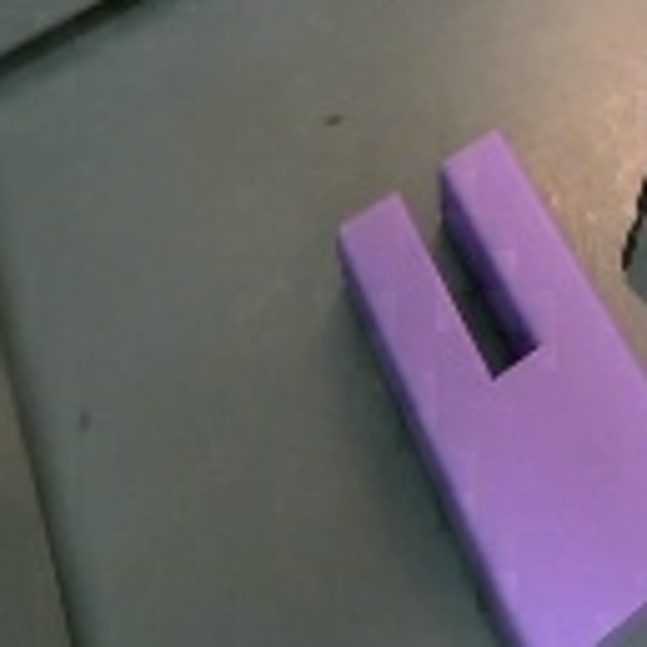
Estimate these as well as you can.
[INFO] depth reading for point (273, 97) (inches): 10.3
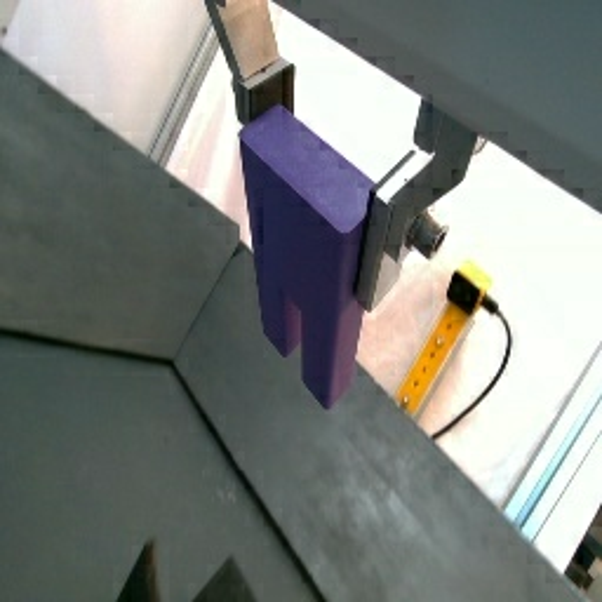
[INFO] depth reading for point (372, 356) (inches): 23.6
